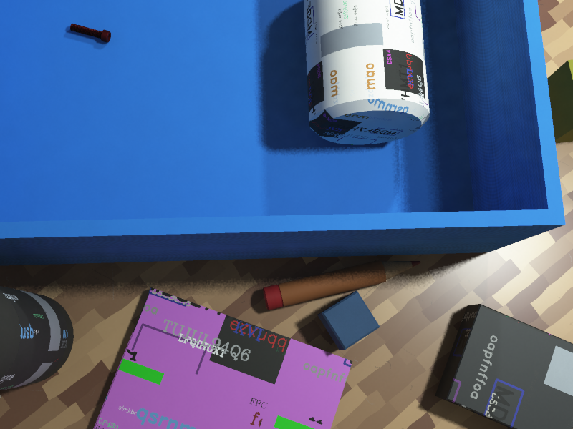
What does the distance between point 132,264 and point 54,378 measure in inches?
3.83

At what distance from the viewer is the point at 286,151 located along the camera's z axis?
48.5cm

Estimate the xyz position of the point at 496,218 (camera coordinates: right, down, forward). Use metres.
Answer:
(0.123, 0.002, 0.362)

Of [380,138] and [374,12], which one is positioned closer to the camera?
[374,12]

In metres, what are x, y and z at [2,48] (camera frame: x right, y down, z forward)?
(-0.224, -0.132, 0.488)

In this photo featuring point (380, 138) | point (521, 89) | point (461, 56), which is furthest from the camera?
point (461, 56)

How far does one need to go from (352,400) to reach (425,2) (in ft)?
1.077

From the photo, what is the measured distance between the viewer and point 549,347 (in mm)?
441

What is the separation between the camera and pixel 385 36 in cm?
41.5

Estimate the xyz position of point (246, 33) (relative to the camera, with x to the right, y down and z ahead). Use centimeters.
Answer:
(-3.3, -14.8, 50.3)

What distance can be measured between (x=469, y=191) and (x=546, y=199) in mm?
121

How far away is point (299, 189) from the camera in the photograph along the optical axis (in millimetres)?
479

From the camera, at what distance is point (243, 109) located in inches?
19.28

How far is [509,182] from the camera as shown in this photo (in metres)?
0.418

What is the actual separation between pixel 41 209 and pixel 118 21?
0.164 metres

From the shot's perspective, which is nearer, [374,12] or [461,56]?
[374,12]

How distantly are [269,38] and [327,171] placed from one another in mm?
121

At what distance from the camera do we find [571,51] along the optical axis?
52.0 centimetres

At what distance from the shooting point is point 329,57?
0.423 metres

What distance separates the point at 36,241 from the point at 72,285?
0.356ft

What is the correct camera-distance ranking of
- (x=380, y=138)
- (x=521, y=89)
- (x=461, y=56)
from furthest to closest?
(x=461, y=56) → (x=380, y=138) → (x=521, y=89)

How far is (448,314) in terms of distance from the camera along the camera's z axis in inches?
18.50
